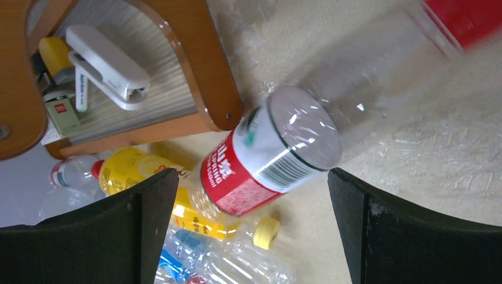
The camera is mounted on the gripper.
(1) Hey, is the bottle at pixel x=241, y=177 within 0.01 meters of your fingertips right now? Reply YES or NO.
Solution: NO
